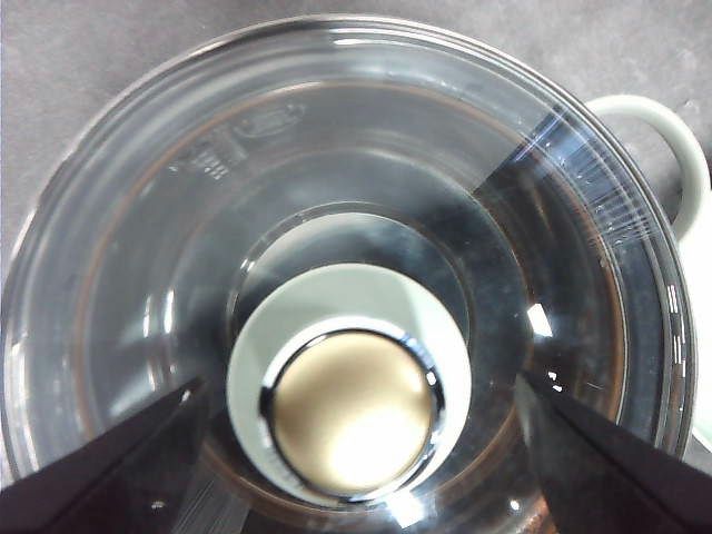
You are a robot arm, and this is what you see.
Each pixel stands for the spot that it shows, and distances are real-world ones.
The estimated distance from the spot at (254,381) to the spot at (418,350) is 4.9 cm.
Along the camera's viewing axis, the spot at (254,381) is 14.3 cm out.
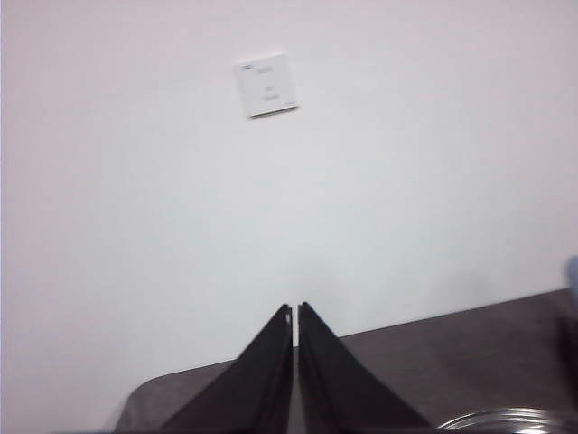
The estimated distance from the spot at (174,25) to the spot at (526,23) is 62.0 cm.
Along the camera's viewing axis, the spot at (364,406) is 7.4 cm out.
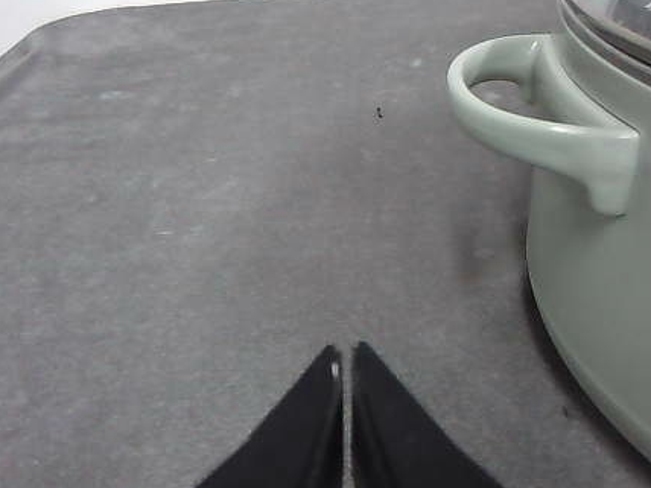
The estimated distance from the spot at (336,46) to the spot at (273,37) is 7.4 cm.
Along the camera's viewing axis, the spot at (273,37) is 63.6 cm out.
